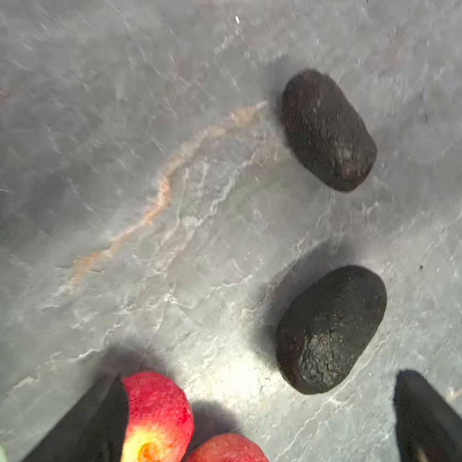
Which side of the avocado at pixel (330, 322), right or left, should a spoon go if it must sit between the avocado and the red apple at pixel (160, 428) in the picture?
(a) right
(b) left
(b)
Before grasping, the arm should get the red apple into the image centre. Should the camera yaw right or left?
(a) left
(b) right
(a)
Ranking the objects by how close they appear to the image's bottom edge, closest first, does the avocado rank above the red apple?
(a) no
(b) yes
(a)
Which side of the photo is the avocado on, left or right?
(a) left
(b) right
(b)
